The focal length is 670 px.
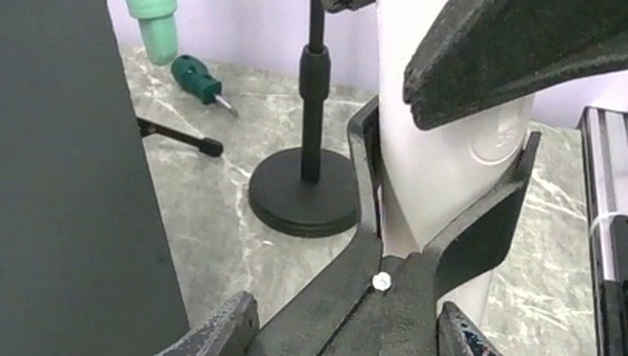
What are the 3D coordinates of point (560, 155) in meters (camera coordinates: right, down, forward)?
(0.260, -0.024, 0.686)

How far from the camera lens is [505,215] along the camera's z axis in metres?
0.14

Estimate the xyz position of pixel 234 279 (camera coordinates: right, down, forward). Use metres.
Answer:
(-0.062, 0.082, 0.538)

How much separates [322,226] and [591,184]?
0.28m

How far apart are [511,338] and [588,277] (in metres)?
0.11

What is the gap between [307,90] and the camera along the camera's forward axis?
21.19 inches

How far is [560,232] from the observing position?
0.59 m

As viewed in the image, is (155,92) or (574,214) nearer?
(574,214)

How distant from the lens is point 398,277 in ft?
0.44

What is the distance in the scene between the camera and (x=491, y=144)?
0.13 metres

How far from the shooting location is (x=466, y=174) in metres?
0.13

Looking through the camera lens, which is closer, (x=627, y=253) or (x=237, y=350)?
(x=237, y=350)

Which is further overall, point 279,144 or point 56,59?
point 279,144

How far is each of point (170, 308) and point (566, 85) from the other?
21.22 inches

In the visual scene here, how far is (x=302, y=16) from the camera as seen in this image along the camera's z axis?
0.77m

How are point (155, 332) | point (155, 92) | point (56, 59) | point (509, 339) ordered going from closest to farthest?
point (56, 59) → point (155, 332) → point (509, 339) → point (155, 92)

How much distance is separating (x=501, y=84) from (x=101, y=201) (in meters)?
0.28

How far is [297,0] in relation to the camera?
0.76 m

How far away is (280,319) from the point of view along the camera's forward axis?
130mm

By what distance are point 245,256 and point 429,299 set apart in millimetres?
439

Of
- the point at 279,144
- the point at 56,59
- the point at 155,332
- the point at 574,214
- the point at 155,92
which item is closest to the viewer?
the point at 56,59

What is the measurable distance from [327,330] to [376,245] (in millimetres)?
21

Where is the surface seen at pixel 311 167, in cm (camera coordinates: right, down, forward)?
(0.0, -0.8, 59.3)
